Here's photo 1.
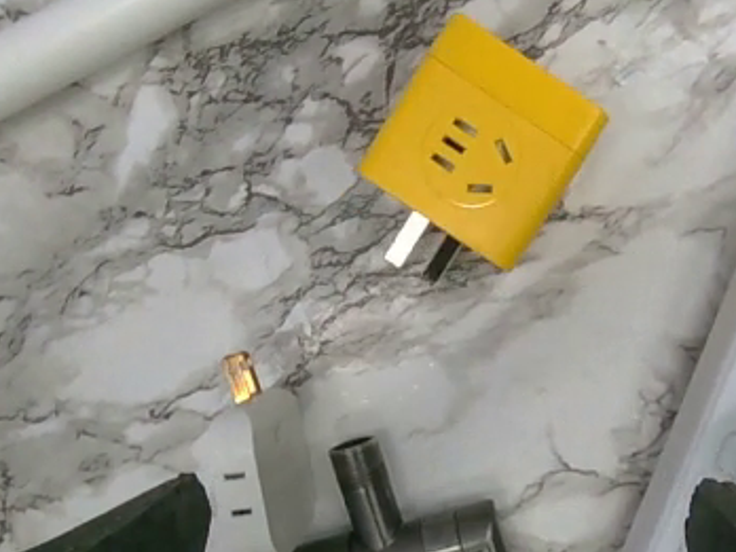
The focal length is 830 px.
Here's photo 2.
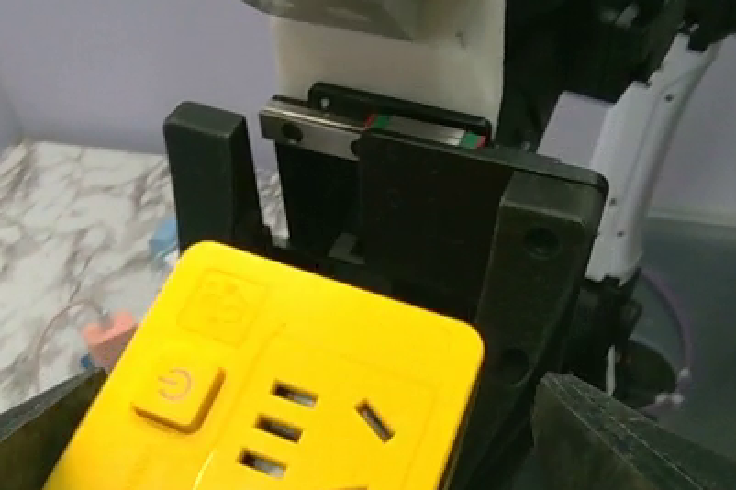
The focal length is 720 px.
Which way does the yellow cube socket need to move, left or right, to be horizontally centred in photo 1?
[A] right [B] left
B

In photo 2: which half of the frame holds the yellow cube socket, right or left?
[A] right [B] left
B

